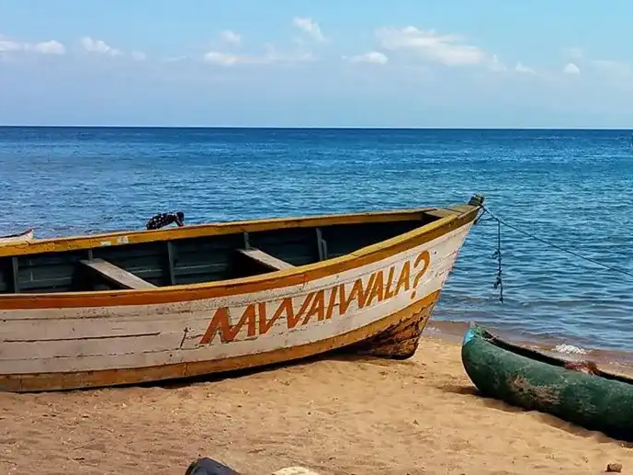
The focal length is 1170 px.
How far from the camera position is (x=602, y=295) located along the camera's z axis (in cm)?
1661

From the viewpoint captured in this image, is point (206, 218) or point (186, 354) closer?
point (186, 354)

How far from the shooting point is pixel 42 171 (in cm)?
6143

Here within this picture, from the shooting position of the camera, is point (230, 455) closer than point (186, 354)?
Yes

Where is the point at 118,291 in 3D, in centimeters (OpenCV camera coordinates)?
(-138, 39, 868)

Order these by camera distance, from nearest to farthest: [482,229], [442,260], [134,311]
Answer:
[134,311]
[442,260]
[482,229]

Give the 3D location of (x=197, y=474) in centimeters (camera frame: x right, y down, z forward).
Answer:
(-53, 107, 546)

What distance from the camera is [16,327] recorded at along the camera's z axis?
340 inches

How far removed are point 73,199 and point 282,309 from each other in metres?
31.9

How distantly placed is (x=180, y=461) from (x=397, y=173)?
192 feet

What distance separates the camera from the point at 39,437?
25.1ft

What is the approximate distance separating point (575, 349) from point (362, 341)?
3.53 metres

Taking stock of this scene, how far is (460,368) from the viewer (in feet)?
35.9

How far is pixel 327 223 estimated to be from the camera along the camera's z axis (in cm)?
1193

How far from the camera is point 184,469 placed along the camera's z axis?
689 centimetres

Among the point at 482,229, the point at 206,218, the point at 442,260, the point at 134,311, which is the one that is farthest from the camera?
the point at 206,218

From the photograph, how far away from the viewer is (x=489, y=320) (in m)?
15.1

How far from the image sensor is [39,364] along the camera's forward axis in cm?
881

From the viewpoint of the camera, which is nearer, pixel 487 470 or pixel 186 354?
pixel 487 470

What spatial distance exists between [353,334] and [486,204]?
30326 mm

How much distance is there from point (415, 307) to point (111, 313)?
10.3 ft

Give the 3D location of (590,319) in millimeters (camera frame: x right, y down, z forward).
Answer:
(3504, 1058, 14785)

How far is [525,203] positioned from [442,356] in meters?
27.6
